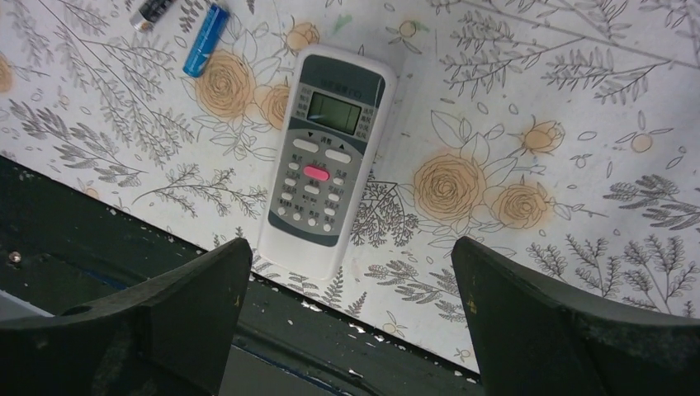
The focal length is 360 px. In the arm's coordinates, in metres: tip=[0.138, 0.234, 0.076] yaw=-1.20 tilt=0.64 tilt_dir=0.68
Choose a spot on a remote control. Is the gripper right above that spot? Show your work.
Remote control: pixel (343, 86)
Where the gripper would land: (378, 201)
Gap right in the image ≈ -0.015 m
Gap up in the image ≈ 0.066 m
Image right, in the arm's axes = (cos(yaw), sin(yaw)) = (cos(-1.20), sin(-1.20)) = (0.362, -0.932)
Image up, in the arm's axes = (-sin(yaw), cos(yaw)) = (0.932, 0.362)
Move = gap right × image right + gap up × image up = -0.015 × (0.362, -0.932) + 0.066 × (0.932, 0.362) = (0.056, 0.038) m
Goal = tip + move = (0.138, 0.234) + (0.056, 0.038) = (0.194, 0.272) m
Length of the move = √(0.056² + 0.038²) = 0.068 m
Lined up (within 0.02 m)? 0.068 ≥ 0.02, so no
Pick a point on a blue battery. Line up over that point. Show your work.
Blue battery: pixel (205, 51)
Where the gripper would land: (378, 201)
Gap right in the image ≈ -0.099 m
Gap up in the image ≈ 0.087 m
Image right, in the arm's axes = (cos(yaw), sin(yaw)) = (cos(-1.20), sin(-1.20)) = (0.362, -0.932)
Image up, in the arm's axes = (-sin(yaw), cos(yaw)) = (0.932, 0.362)
Move = gap right × image right + gap up × image up = -0.099 × (0.362, -0.932) + 0.087 × (0.932, 0.362) = (0.045, 0.124) m
Goal = tip + move = (0.138, 0.234) + (0.045, 0.124) = (0.183, 0.358) m
Length of the move = √(0.045² + 0.124²) = 0.132 m
Lined up before moving (within 0.02 m)? 0.132 ≥ 0.02, so no
